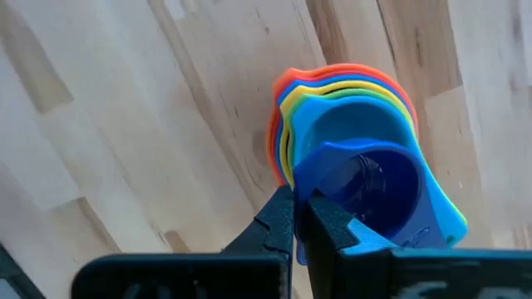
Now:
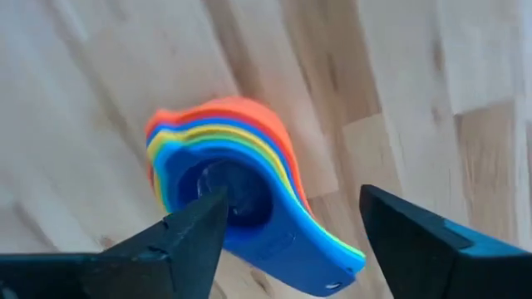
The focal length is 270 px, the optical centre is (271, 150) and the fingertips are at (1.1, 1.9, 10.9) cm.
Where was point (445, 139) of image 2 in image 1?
[522, 109]
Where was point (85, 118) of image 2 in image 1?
[169, 100]
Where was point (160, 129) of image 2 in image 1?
[296, 85]
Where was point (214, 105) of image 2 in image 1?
[343, 64]
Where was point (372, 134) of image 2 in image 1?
[452, 109]
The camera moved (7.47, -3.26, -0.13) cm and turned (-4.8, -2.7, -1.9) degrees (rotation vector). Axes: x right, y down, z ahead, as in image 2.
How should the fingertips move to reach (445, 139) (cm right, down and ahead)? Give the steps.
Same point in image 1: (522, 109)
Lens distortion: small
Without the rotation = (522, 109) rotated by (4.8, 2.7, 1.9) degrees = (553, 92)
Disparity in x = 553 - 445 = 108 px
Pixels from centre = 553 - 271 = 282 px
Depth = (focal length × move right - pixels from centre × move ahead) / disparity = (270 × 7.47 - 282 × (-0.13)) / 108 = (2016.9 - (-36.66)) / 108 = 2053.56 / 108 = 19.0 cm
Right of the camera ≈ 12.4 cm
Down from the camera ≈ -0.8 cm
From the fingertips = (right, down, depth) - fingertips = (12.4, -0.8, 19.0) - (1.1, 1.9, 10.9) = (11.3, -2.7, 8.1) cm
Would the fingertips close on that exact spot? no
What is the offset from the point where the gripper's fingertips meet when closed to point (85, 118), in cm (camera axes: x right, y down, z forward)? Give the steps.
Same point in image 1: (169, 100)
Lens distortion: small
Without the rotation = (169, 100) rotated by (4.8, 2.7, 1.9) degrees = (184, 74)
Disparity in x = 184 - 85 = 99 px
Pixels from centre = 184 - 271 = -87 px
Depth = (focal length × move right - pixels from centre × move ahead) / disparity = (270 × 7.47 - (-87) × (-0.13)) / 99 = (2016.9 - 11.31) / 99 = 2005.59 / 99 = 20.3 cm
Right of the camera ≈ -14.2 cm
Down from the camera ≈ -2.4 cm
From the fingertips = (right, down, depth) - fingertips = (-14.2, -2.4, 20.3) - (1.1, 1.9, 10.9) = (-15.3, -4.3, 9.4) cm
Would the fingertips close on that exact spot? no
